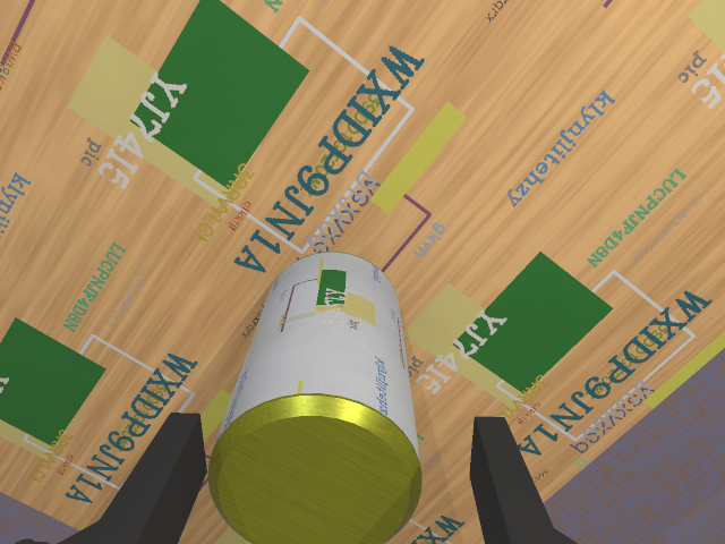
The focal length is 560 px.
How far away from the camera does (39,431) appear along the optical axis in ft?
1.024

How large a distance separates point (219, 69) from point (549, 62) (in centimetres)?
13.9

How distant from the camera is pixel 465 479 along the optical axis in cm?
32.6

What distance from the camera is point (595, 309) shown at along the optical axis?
28.2 cm

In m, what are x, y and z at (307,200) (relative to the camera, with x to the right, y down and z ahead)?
(-0.025, -0.033, 0.260)

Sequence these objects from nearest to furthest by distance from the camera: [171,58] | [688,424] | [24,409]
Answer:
[171,58]
[24,409]
[688,424]

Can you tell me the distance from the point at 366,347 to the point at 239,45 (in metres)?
0.137

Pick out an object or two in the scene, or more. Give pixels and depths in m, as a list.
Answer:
- can (321, 414): 0.159 m

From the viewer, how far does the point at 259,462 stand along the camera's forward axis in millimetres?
166

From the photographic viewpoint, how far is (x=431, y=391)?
0.990 feet

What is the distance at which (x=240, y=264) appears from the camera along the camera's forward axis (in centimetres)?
27.3

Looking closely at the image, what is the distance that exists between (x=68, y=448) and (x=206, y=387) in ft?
0.301

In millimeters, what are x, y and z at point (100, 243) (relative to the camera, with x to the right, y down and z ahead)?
(-125, -14, 269)

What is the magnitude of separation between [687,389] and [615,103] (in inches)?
52.94

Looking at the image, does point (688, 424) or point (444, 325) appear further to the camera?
point (688, 424)

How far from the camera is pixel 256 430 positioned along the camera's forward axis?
0.528 ft

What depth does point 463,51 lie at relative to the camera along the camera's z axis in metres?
0.235
